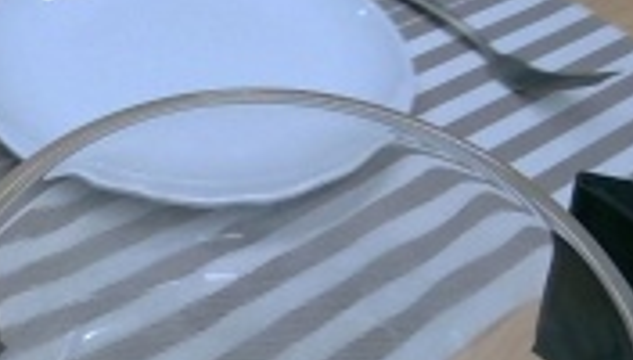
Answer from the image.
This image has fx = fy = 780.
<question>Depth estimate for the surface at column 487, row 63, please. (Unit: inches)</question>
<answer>16.4 inches</answer>
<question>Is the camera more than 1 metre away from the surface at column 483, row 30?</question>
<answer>no</answer>
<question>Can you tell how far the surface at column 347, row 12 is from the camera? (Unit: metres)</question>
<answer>0.404 metres</answer>
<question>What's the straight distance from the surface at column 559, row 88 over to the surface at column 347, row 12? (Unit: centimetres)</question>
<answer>11.2 centimetres</answer>
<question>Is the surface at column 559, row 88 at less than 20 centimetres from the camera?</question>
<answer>no</answer>
